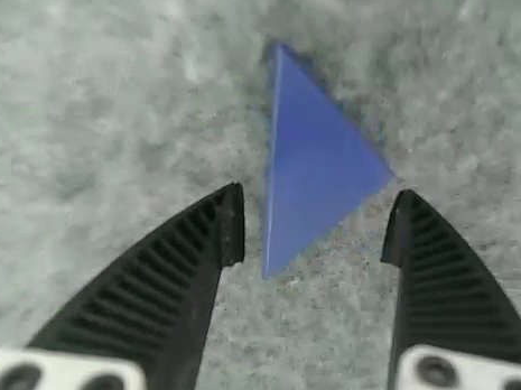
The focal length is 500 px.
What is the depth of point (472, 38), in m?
0.139
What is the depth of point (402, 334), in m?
0.084
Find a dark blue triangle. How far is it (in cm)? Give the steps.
Location: (310, 157)
Edges: (269, 159), (388, 164)
Size in pixels = √((388 − 269)² + (164 − 159)²) = 119 px
Physical size ≈ 3.4 cm
Distance from the camera = focal length × physical size / size in pixels = 500 × 3.4 / 119 = 14.3 cm
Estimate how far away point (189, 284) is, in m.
0.097
